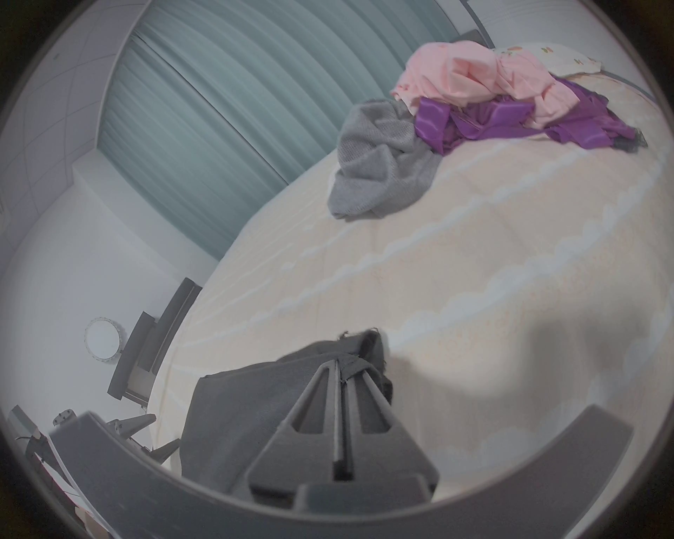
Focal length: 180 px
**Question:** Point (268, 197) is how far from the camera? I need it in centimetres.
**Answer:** 152.1 centimetres

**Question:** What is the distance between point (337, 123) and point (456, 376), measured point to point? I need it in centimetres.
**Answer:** 144.3 centimetres

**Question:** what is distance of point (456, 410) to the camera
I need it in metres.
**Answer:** 0.063 metres

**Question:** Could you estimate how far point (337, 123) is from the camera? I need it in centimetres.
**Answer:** 105.1 centimetres

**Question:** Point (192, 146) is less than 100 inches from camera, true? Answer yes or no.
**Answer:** yes

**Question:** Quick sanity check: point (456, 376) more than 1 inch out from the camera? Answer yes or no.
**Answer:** yes

